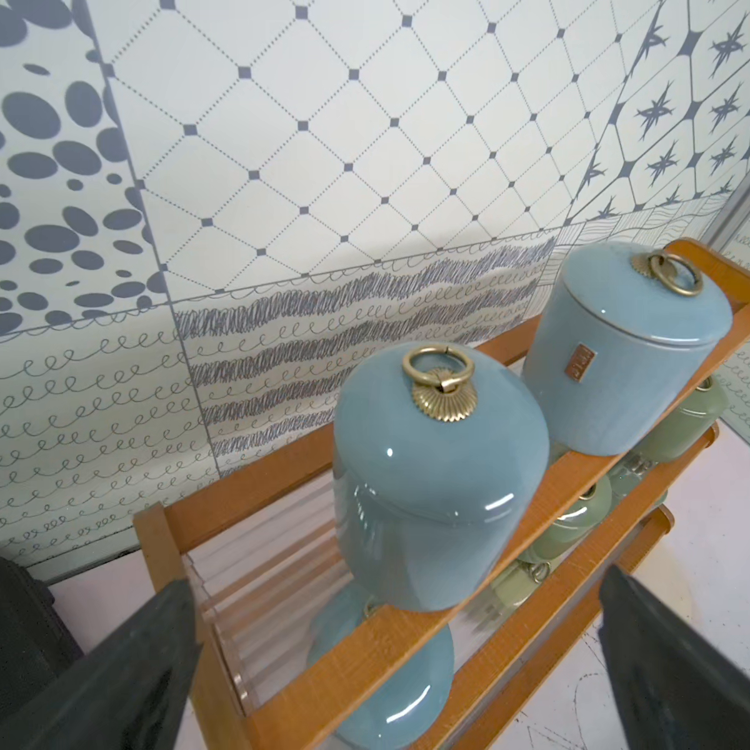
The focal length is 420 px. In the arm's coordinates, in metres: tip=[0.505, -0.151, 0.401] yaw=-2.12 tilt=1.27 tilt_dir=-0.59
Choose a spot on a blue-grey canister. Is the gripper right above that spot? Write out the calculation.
Blue-grey canister: pixel (394, 717)
Spot straight below the gripper: (370, 688)
Error right in the picture ≈ 0.017 m
Error up in the picture ≈ 0.000 m
Picture right, in the arm's axes = (cos(yaw), sin(yaw)) = (cos(-2.12), sin(-2.12)) = (-0.522, -0.853)
Picture up, in the arm's axes = (-sin(yaw), cos(yaw)) = (0.853, -0.522)
Move = error right × picture right + error up × picture up = 0.017 × (-0.522, -0.853) + 0.000 × (0.853, -0.522) = (-0.009, -0.015) m
Target = tip + move = (0.505, -0.151) + (-0.009, -0.015) = (0.496, -0.166) m
Distance to move = √((-0.009)² + (-0.015)²) = 0.017 m
Lined up (within 0.02 m)? 0.017 < 0.02, so yes
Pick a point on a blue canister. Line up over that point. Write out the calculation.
Blue canister: pixel (636, 316)
Spot straight below the gripper: (370, 688)
Error right in the picture ≈ 0.106 m
Error up in the picture ≈ 0.114 m
Picture right, in the arm's axes = (cos(yaw), sin(yaw)) = (cos(-2.12), sin(-2.12)) = (-0.522, -0.853)
Picture up, in the arm's axes = (-sin(yaw), cos(yaw)) = (0.853, -0.522)
Move = error right × picture right + error up × picture up = 0.106 × (-0.522, -0.853) + 0.114 × (0.853, -0.522) = (0.042, -0.150) m
Target = tip + move = (0.505, -0.151) + (0.042, -0.150) = (0.547, -0.301) m
Distance to move = √(0.042² + (-0.150)²) = 0.156 m
Already lined up (within 0.02 m)? 0.156 ≥ 0.02, so no
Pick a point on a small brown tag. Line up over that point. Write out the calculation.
Small brown tag: pixel (582, 357)
Spot straight below the gripper: (370, 688)
Error right in the picture ≈ 0.092 m
Error up in the picture ≈ 0.115 m
Picture right, in the arm's axes = (cos(yaw), sin(yaw)) = (cos(-2.12), sin(-2.12)) = (-0.522, -0.853)
Picture up, in the arm's axes = (-sin(yaw), cos(yaw)) = (0.853, -0.522)
Move = error right × picture right + error up × picture up = 0.092 × (-0.522, -0.853) + 0.115 × (0.853, -0.522) = (0.050, -0.139) m
Target = tip + move = (0.505, -0.151) + (0.050, -0.139) = (0.555, -0.290) m
Distance to move = √(0.050² + (-0.139)²) = 0.148 m
Already lined up (within 0.02 m)? 0.148 ≥ 0.02, so no
